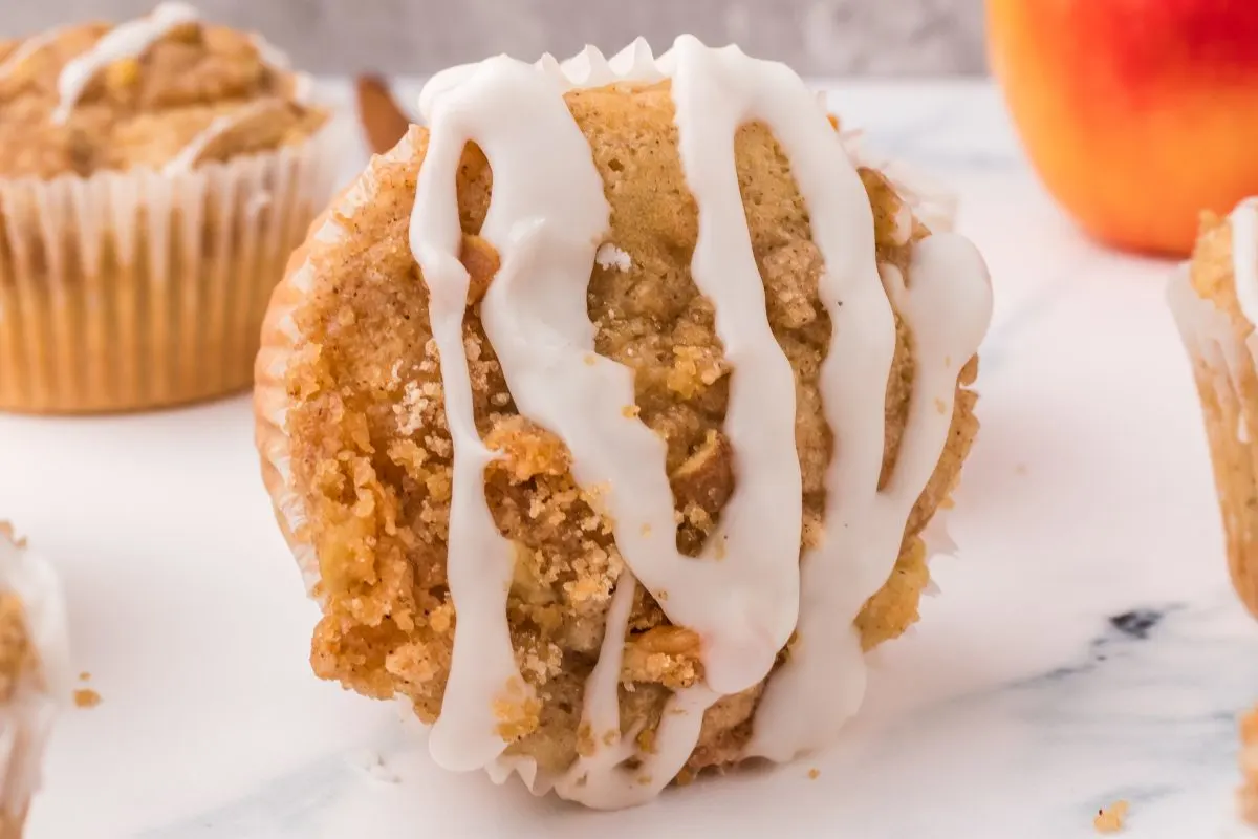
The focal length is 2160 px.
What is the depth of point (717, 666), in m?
0.200
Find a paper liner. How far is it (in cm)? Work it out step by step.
Pixel: (283, 352)
Endpoints: (309, 594), (411, 126)
Size in pixels = √((411 − 309)² + (594 − 126)²) = 479 px
Real size ≈ 4.6 cm
Depth = focal length × real size / size in pixels = 2160 × 4.6 / 479 = 20.7 cm
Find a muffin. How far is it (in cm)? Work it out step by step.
Pixel: (621, 421)
Endpoints: (501, 779), (721, 49)
Size in pixels = √((721 − 501)² + (779 − 49)²) = 762 px
Real size ≈ 7.0 cm
Depth = focal length × real size / size in pixels = 2160 × 7.0 / 762 = 19.8 cm
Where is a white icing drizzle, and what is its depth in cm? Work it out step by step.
Pixel: (624, 452)
Endpoints: (636, 43), (750, 754)
Size in pixels = √((750 − 636)² + (754 − 43)²) = 720 px
Real size ≈ 6.7 cm
Depth = focal length × real size / size in pixels = 2160 × 6.7 / 720 = 20.1 cm
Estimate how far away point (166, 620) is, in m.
0.247
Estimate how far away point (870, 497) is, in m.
0.206
